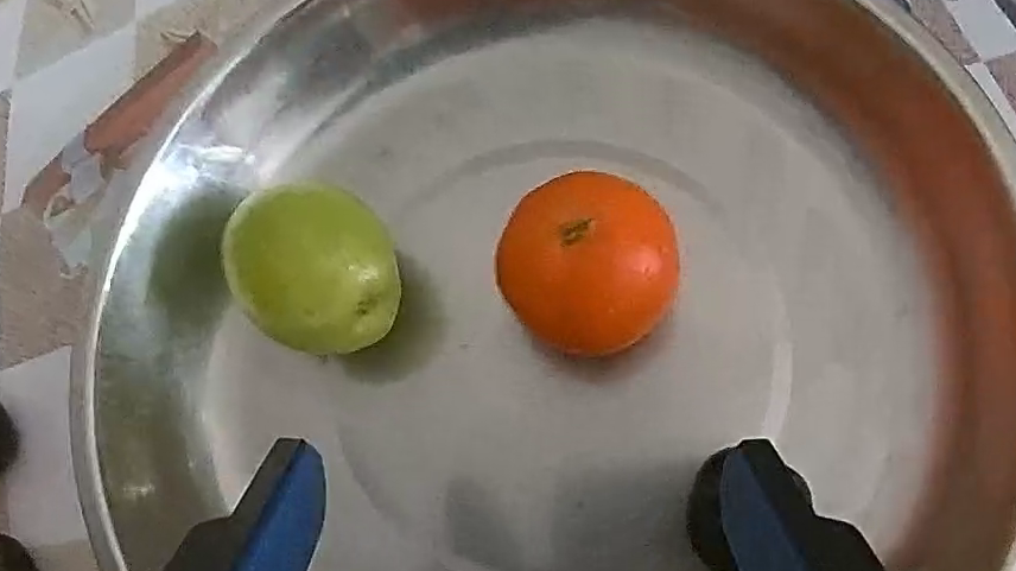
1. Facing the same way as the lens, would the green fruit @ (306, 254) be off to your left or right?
Left
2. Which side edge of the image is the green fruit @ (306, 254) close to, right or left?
Left
